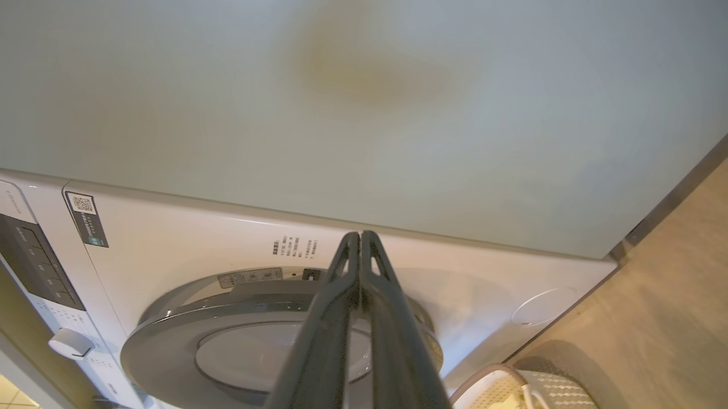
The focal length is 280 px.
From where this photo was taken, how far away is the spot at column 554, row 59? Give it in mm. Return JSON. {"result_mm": 202}
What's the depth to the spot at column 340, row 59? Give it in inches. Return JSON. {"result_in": 7.6}
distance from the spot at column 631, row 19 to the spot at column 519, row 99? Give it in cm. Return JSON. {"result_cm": 9.2}
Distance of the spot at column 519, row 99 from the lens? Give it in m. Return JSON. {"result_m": 0.220}
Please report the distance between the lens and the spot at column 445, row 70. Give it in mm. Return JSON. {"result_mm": 202}
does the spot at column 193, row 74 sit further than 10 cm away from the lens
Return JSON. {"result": true}
